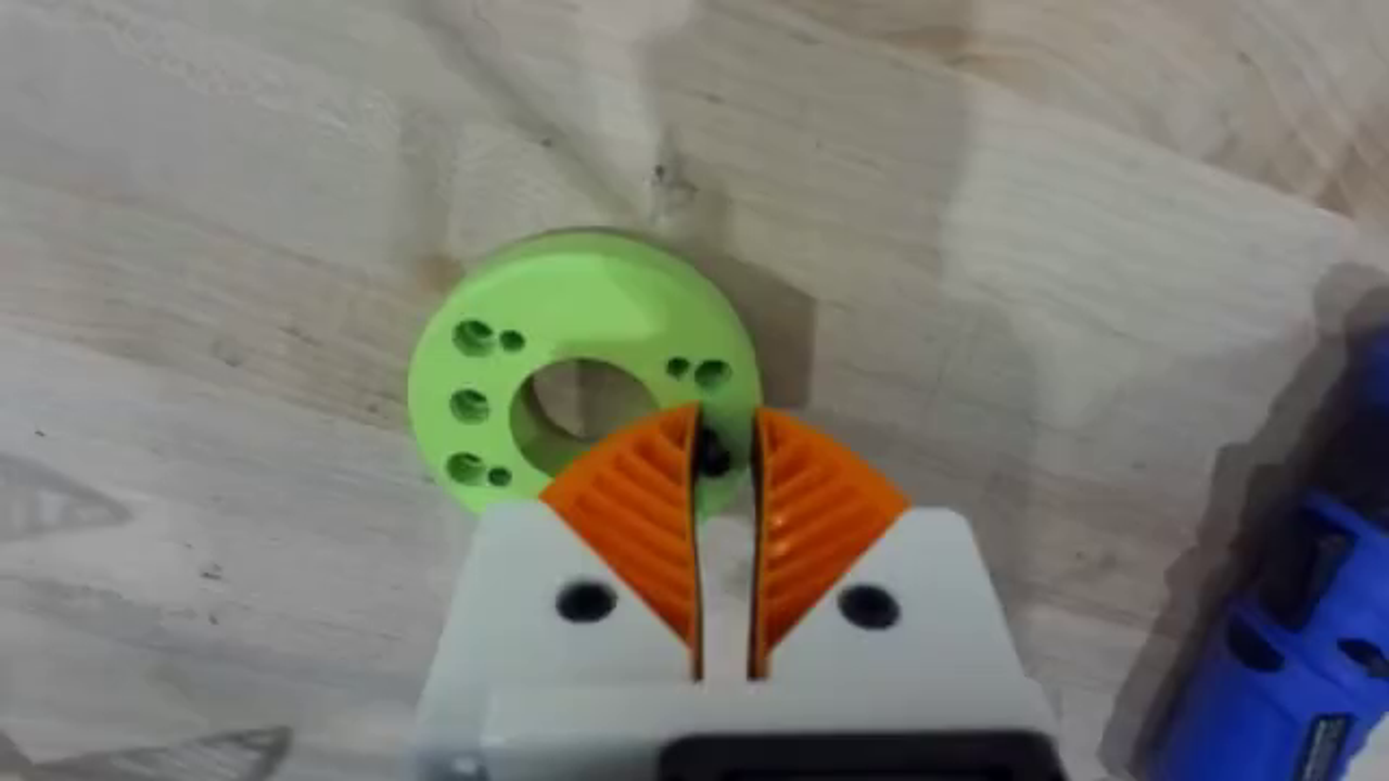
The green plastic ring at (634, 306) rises 0.9 in from the table.
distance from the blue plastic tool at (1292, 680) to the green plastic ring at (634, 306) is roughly 8.4 in
